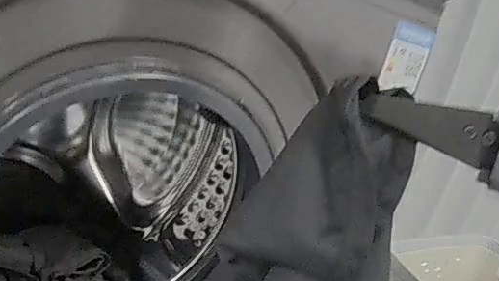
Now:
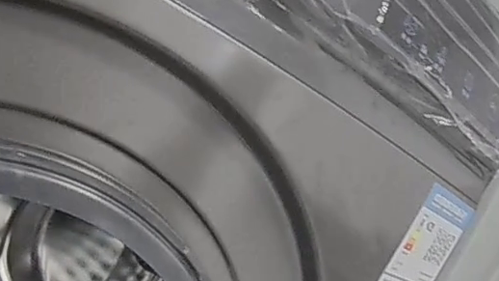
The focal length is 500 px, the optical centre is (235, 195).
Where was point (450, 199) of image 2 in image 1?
[413, 29]
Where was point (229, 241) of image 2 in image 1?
[266, 90]
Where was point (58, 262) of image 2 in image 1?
[129, 143]
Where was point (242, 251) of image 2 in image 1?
[275, 95]
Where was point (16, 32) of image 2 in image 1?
out of view
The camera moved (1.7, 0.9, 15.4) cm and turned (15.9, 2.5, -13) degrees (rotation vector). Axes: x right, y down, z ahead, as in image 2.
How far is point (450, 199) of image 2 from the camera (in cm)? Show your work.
In image 1: (413, 29)
Lens distortion: too large to triangulate
Depth by eye ≈ 35.2 cm
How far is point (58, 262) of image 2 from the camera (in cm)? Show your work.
In image 1: (129, 143)
Lens distortion: too large to triangulate
Depth by eye ≈ 55.7 cm
